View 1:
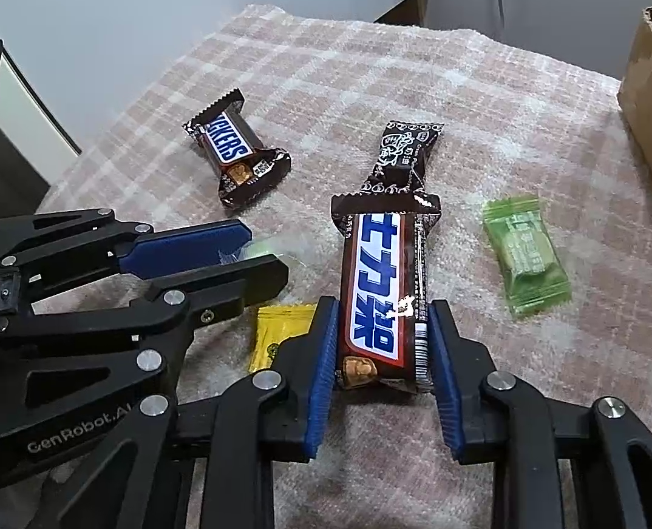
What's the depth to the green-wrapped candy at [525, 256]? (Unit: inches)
The camera's distance to the green-wrapped candy at [525, 256] comes out to 4.8 in.
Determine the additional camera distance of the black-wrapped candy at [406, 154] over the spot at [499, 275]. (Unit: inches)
The difference in camera distance, the black-wrapped candy at [406, 154] minus the spot at [499, 275], is 1.1 in.
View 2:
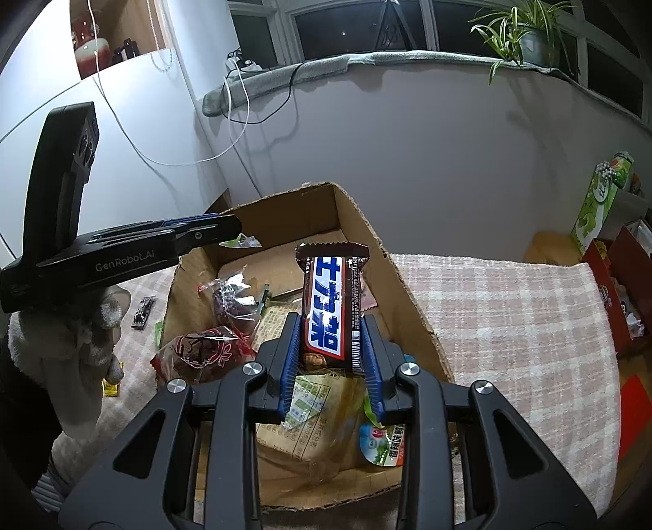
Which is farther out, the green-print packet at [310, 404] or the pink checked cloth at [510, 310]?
Of the green-print packet at [310, 404] and the pink checked cloth at [510, 310], the one sitting further away is the pink checked cloth.
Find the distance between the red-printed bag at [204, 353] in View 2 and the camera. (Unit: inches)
Seen from the camera, the red-printed bag at [204, 353] in View 2 lies at a depth of 5.1 in.
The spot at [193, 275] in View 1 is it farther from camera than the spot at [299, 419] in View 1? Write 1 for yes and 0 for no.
1
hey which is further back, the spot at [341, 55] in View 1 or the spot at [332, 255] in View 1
Comparing how far the spot at [341, 55] in View 1 and the spot at [332, 255] in View 1 are from the camera, the farther is the spot at [341, 55] in View 1.
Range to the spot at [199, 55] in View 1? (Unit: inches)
The spot at [199, 55] in View 1 is at a depth of 11.1 in.
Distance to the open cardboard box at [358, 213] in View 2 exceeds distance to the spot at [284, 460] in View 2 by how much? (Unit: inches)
Subtracting the depth of the spot at [284, 460] in View 2 from that of the open cardboard box at [358, 213] in View 2 gives 3.7 in.
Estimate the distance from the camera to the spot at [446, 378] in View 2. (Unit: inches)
The spot at [446, 378] in View 2 sits 4.1 in from the camera.
